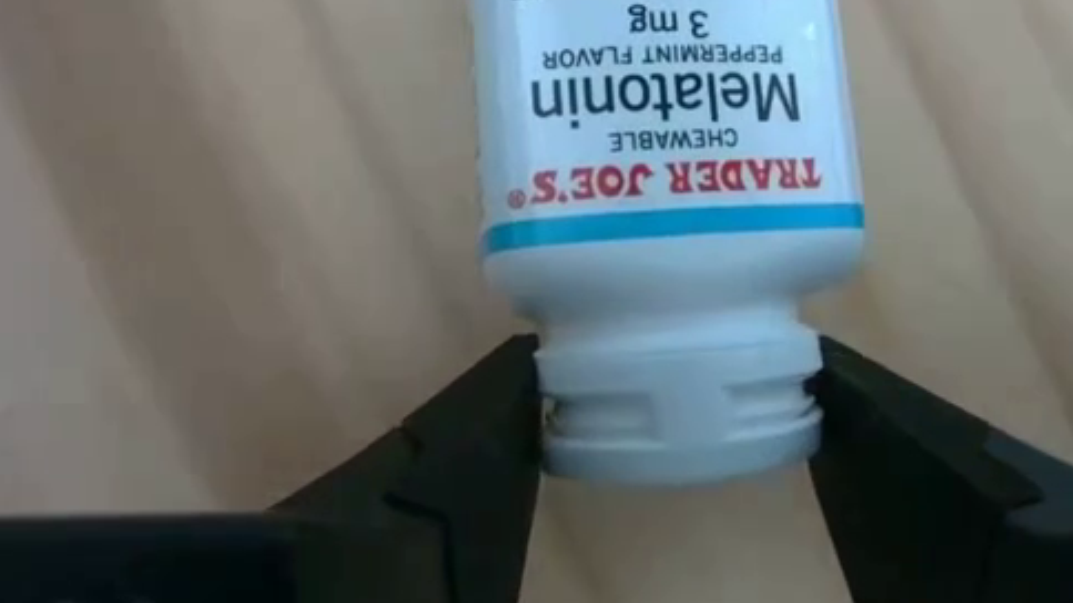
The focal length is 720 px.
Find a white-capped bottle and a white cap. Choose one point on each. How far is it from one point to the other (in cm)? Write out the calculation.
White-capped bottle: pixel (672, 189), depth ≈ 8.1 cm
White cap: pixel (677, 415), depth ≈ 8.2 cm
Gap in the image plane ≈ 2.6 cm
Depth gap = 8.2 - 8.1 = 0.1 cm
Total distance = √(gap in the image plane² + depth gap²) = √(2.6² + 0.1²) = 2.6 cm
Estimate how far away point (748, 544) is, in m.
0.13
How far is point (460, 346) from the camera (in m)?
0.13
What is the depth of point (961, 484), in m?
0.07
